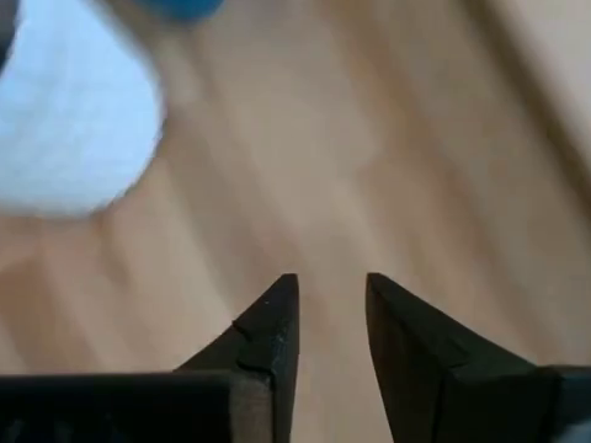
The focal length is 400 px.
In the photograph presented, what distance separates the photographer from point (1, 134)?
5.43 inches

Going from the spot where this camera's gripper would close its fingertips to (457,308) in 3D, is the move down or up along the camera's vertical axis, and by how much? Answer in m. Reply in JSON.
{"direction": "down", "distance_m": 0.033}

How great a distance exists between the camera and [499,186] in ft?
0.79

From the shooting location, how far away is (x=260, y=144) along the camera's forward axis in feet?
0.82

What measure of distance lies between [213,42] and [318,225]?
135 millimetres

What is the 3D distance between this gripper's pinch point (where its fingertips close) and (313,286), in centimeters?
13.4

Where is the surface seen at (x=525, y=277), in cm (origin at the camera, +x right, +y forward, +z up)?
(13.7, 23.6, -3.3)

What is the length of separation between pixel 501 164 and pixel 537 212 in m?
0.04

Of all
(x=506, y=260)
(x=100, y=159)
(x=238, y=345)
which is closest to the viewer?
(x=238, y=345)

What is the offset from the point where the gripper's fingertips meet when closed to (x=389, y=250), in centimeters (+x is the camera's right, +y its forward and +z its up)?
(4.5, 13.2, 0.1)

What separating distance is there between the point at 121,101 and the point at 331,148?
4.73 inches

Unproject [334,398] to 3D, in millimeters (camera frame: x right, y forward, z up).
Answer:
(23, 237, -105)

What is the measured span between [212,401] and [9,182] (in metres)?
0.17

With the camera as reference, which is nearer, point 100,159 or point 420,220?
point 100,159

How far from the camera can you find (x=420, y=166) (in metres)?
0.24

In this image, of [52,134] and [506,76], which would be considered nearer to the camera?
[52,134]

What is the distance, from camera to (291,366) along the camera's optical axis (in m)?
0.08

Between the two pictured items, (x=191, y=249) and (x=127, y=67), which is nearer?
(x=127, y=67)

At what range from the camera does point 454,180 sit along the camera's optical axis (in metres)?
0.24

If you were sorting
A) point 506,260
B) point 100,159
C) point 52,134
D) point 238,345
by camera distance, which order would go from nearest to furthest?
1. point 238,345
2. point 52,134
3. point 100,159
4. point 506,260

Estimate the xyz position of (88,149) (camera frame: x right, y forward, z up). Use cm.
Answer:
(-9.5, 18.3, 3.3)

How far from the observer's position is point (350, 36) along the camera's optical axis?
251mm

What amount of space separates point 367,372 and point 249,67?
201 mm

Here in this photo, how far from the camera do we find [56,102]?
5.93 inches

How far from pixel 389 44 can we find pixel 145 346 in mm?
240

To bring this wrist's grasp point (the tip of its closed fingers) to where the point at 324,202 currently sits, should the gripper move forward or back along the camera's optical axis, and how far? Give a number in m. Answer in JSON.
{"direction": "forward", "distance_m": 0.136}

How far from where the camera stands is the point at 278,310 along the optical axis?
8.0cm
